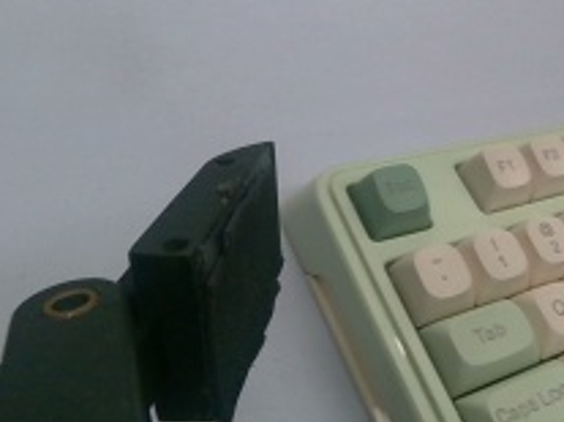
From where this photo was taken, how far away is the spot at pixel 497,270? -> 5.9 inches
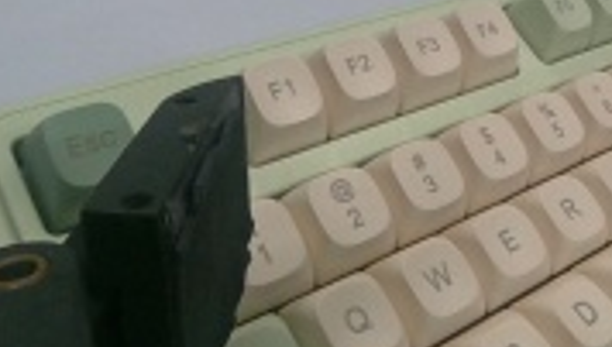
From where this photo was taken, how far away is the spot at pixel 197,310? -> 3.1 inches
